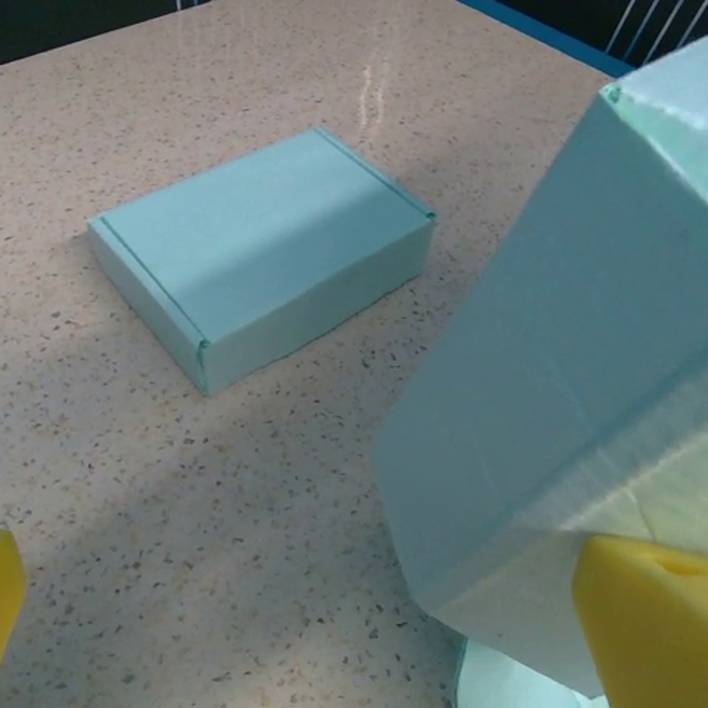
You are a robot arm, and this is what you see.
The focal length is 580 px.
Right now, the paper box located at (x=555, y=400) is 49 mm from the gripper tips.
